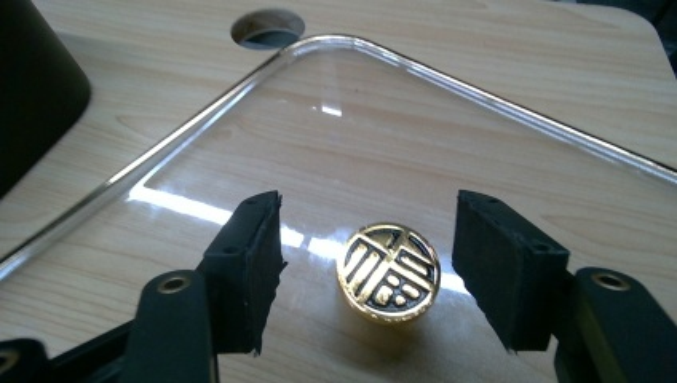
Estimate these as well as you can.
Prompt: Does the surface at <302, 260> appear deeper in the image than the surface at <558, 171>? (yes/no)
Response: No.

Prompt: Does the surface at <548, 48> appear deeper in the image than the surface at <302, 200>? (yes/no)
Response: Yes.

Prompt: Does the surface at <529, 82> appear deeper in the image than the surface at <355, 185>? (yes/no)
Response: Yes.

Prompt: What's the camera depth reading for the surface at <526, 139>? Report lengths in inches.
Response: 7.0 in.

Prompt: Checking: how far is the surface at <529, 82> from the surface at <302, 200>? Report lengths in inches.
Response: 6.0 in.

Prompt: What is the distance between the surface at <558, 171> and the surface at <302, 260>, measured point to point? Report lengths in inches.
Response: 5.1 in.

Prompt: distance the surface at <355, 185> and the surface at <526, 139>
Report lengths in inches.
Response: 3.7 in.

